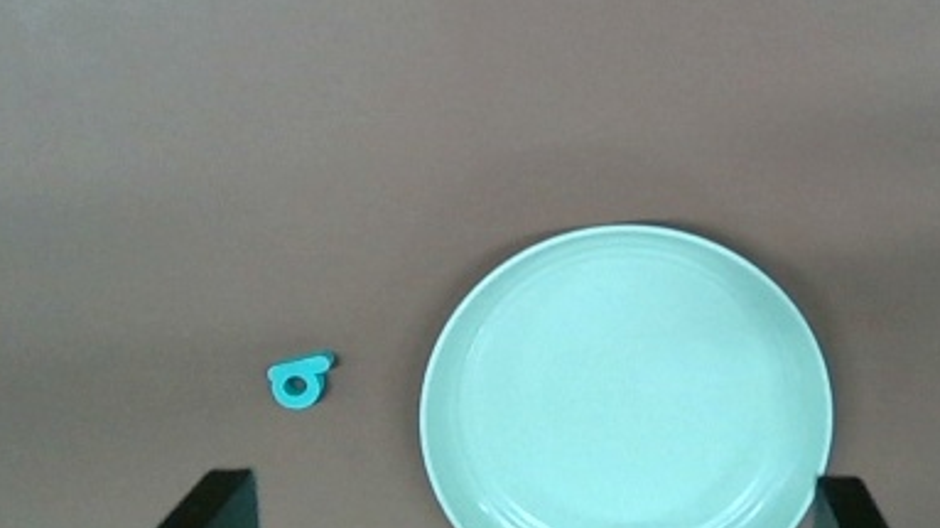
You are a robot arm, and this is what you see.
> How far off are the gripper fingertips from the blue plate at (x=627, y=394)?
0.319 m.
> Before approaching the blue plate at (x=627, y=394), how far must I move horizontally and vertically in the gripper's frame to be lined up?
Right by 0.024 m and down by 0.098 m.
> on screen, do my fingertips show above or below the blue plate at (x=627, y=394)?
Below.
